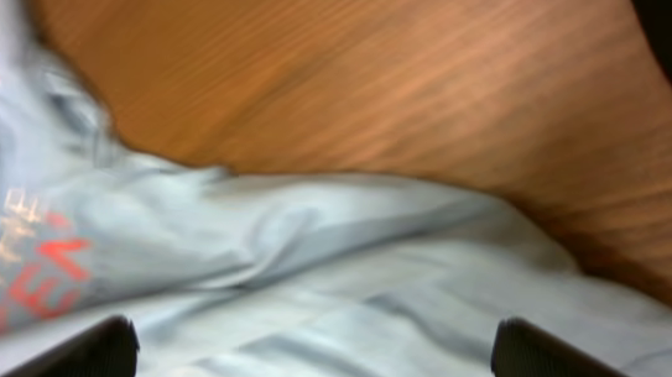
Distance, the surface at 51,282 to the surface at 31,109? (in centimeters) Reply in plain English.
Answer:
The estimated distance from the surface at 31,109 to the surface at 51,282 is 16.3 centimeters.
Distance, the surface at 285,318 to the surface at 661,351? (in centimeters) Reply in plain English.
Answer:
The estimated distance from the surface at 661,351 to the surface at 285,318 is 19.8 centimeters.
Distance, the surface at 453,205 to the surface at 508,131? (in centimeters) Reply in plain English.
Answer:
The estimated distance from the surface at 508,131 to the surface at 453,205 is 4.5 centimeters.
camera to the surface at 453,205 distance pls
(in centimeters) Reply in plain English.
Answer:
From where the picture was taken, the surface at 453,205 is about 21.1 centimeters away.
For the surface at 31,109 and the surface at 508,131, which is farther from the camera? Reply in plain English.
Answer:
Comparing how far the surface at 31,109 and the surface at 508,131 are from the camera, the farther is the surface at 31,109.
